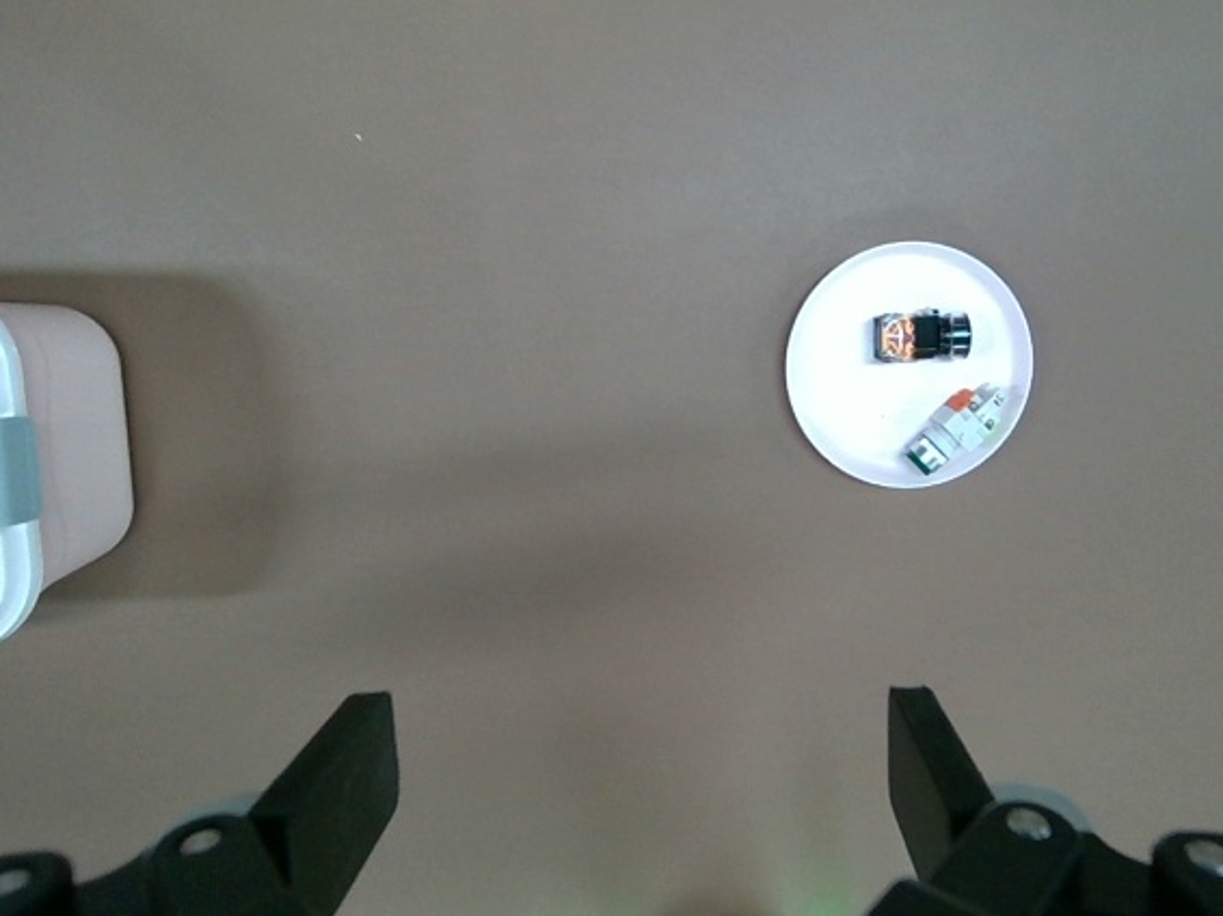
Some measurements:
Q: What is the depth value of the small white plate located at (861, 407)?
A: The small white plate located at (861, 407) sits about 64.2 cm away.
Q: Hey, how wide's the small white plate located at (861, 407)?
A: It's about 18.5 cm across.
